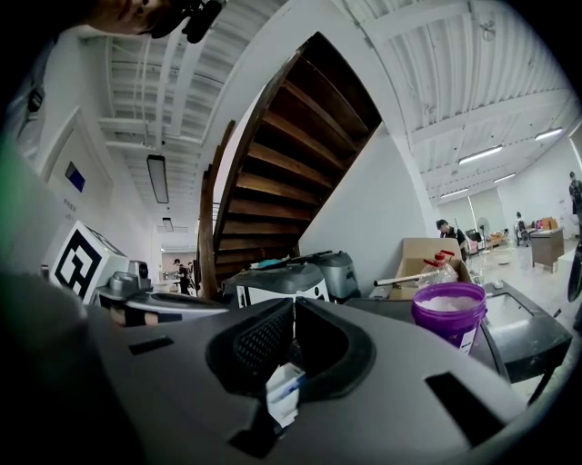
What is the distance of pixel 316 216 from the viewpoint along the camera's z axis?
77.14 inches

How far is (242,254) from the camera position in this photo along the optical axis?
6.214 feet

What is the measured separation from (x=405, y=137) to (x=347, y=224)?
1.45 meters

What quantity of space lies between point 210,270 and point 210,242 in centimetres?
31.7

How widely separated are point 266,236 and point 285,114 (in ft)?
4.92

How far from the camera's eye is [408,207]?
47.15 inches

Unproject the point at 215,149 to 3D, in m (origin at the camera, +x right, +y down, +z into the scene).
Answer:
(-0.861, -0.883, 1.236)

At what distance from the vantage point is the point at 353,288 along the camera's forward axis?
1.29m

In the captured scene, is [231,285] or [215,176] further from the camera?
[215,176]

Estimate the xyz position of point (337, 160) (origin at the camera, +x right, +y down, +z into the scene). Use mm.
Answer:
(520, -858, 1520)

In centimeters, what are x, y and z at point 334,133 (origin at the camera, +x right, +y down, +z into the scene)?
(39.3, -98.0, 117.6)

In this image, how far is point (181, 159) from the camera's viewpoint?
4.751 feet

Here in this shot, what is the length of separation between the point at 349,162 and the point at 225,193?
147.4cm

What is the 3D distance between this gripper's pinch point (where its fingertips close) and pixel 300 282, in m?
0.63

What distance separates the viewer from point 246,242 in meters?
1.75

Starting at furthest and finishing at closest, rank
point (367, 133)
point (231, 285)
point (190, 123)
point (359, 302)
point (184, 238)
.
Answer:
point (184, 238)
point (367, 133)
point (190, 123)
point (231, 285)
point (359, 302)

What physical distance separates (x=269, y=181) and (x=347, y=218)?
3.389 ft

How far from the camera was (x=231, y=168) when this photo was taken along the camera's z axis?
3.405ft

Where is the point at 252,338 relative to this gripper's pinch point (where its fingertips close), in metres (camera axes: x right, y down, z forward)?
(-0.015, 0.002, -0.048)

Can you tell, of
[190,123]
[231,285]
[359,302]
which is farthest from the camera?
[190,123]

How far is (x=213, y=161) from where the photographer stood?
1.30m

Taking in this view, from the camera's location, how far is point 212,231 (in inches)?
59.28

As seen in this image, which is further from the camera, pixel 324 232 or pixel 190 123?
pixel 324 232

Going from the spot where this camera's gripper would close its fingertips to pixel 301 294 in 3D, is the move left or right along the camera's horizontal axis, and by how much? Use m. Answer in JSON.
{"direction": "right", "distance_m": 0.041}

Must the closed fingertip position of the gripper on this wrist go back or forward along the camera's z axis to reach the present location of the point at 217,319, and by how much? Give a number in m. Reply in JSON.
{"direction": "back", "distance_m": 0.045}

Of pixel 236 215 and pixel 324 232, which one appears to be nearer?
pixel 236 215

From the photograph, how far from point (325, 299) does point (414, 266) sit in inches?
36.03
